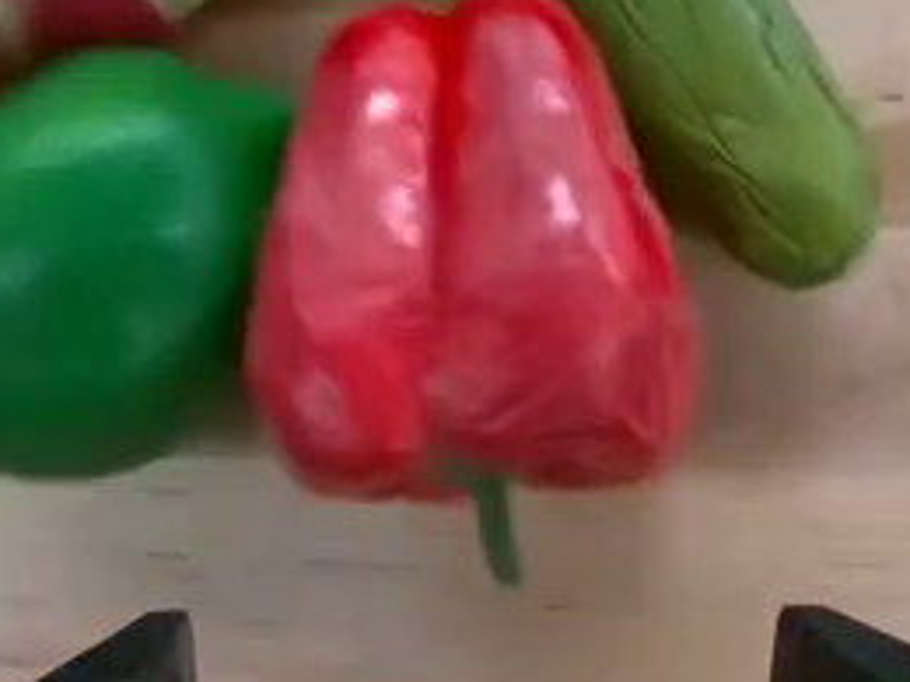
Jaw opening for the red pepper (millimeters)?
A grasp on the red pepper requires a jaw opening of about 58 mm.

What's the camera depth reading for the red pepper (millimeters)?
Measured from the camera, the red pepper is 155 mm away.

